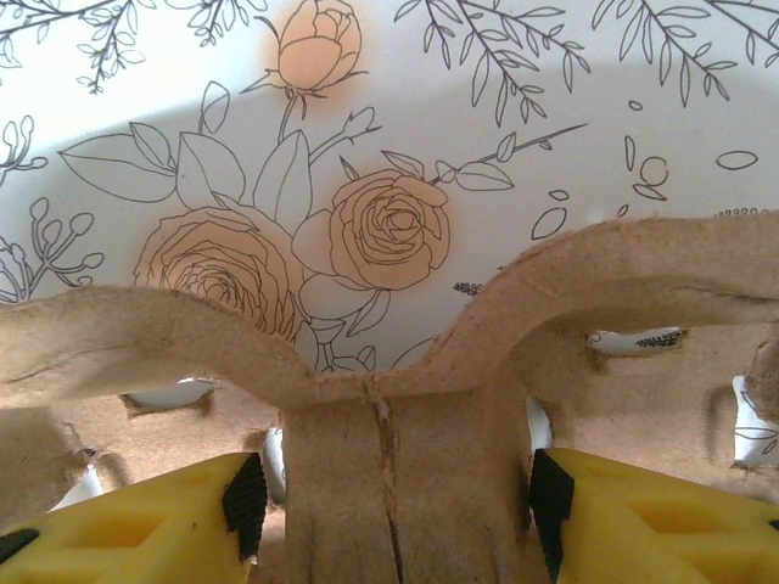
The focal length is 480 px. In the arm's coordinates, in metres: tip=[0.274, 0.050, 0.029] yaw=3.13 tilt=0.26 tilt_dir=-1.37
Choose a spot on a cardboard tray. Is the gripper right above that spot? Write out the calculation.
Cardboard tray: at (414, 450)
Going straight down, the gripper lands at: (399, 472)
Gap right in the image ~ 0.003 m
Gap up in the image ~ 0.011 m
Image right, in the arm's axes = (cos(yaw), sin(yaw)) = (cos(3.13), sin(3.13)) = (-1.000, 0.012)
Image up, in the arm's axes = (-sin(yaw), cos(yaw)) = (-0.012, -1.000)
Move = gap right * image right + gap up * image up = 0.003 * (-1.000, 0.012) + 0.011 * (-0.012, -1.000) = (-0.003, -0.011) m
New position = tip + move = (0.274, 0.050) + (-0.003, -0.011) = (0.271, 0.039) m
Length of the move = sqrt((-0.003)**2 + (-0.011)**2) = 0.011 m
Lined up (within 0.02 m)? 0.011 < 0.02, so yes
